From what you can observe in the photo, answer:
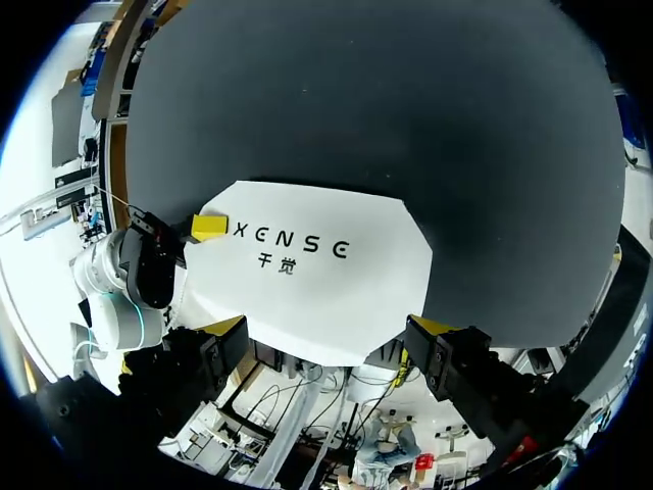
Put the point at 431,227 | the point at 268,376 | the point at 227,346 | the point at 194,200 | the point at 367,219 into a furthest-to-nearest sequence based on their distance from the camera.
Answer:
the point at 268,376
the point at 194,200
the point at 431,227
the point at 367,219
the point at 227,346

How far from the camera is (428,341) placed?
0.072 meters

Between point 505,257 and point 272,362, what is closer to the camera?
point 505,257

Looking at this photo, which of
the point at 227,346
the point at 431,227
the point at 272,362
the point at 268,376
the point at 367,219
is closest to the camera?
the point at 227,346

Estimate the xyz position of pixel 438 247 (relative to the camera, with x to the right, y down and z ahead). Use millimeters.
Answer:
(125, 2, 224)

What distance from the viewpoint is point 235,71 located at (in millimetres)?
222

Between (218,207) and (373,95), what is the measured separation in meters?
0.215

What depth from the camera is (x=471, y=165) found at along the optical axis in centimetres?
18.2

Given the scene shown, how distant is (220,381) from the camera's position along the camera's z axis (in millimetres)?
69

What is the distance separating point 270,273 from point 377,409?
6.684ft

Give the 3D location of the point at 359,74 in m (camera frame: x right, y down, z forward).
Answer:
(0.035, -0.194, 0.185)

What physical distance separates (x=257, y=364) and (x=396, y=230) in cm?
153.3

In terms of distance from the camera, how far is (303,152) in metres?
0.238

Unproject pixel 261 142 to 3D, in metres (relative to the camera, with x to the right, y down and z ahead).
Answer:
(-0.088, -0.135, 0.250)

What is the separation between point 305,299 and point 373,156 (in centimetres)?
16.2

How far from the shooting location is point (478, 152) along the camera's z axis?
0.573ft

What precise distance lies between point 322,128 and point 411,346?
0.231 m

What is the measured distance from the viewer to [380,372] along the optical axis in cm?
89.8

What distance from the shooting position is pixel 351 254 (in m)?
0.177

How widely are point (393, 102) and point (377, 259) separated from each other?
16.9cm

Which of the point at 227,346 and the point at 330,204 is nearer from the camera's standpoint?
the point at 227,346

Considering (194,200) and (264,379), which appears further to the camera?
(264,379)

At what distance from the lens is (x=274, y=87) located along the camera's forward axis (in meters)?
0.218
